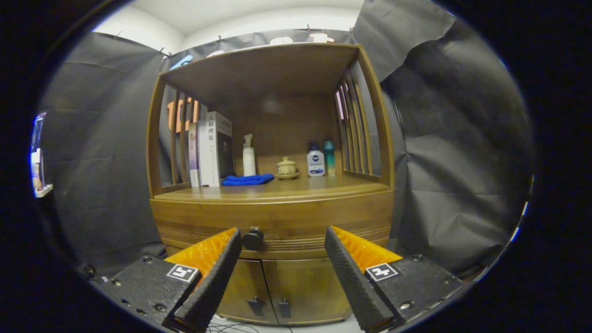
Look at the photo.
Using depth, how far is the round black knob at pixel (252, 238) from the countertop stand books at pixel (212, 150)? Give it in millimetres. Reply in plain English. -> The distance is about 351 millimetres.
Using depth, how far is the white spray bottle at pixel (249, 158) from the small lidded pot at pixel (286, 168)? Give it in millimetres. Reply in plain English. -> The distance is about 145 millimetres.
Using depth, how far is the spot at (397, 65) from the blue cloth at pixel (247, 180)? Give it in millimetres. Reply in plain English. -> The distance is about 959 millimetres.
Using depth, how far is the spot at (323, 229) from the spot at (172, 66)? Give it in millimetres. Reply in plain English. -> The distance is about 1683 millimetres.
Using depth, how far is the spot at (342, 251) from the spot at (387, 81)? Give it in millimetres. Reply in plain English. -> The distance is about 1118 millimetres.
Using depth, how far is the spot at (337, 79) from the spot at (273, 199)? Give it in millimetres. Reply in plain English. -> The distance is about 474 millimetres.
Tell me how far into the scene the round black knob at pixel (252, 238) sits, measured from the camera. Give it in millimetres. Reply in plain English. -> About 255 millimetres.
